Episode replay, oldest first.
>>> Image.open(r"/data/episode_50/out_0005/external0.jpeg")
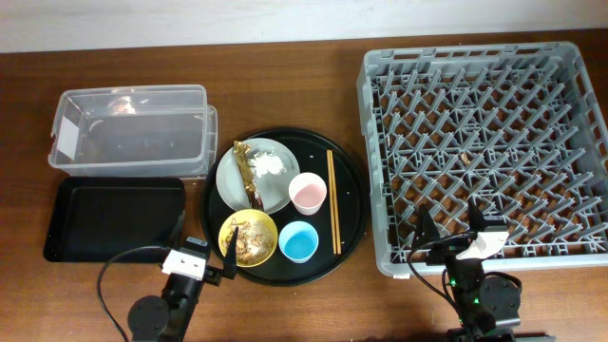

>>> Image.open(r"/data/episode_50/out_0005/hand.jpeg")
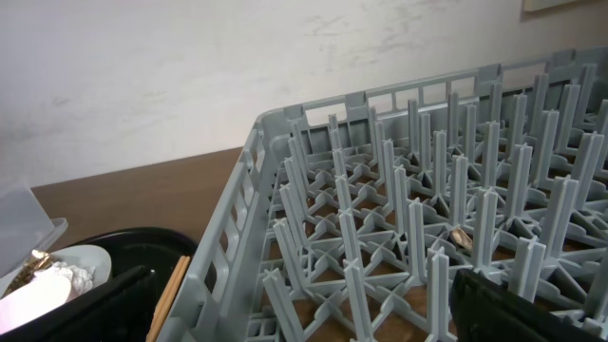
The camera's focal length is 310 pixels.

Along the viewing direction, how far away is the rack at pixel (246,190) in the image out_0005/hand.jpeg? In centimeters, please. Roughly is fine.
33

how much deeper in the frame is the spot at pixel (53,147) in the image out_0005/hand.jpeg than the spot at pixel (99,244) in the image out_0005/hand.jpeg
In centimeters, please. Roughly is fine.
25

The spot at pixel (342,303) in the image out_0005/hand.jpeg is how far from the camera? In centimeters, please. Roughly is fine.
26

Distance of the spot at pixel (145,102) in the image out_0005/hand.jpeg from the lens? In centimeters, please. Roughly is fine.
62

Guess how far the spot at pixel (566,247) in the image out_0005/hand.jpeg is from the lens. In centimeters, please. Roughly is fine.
27

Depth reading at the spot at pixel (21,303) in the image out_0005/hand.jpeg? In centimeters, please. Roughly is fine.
34

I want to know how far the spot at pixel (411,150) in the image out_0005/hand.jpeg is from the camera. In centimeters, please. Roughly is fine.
45

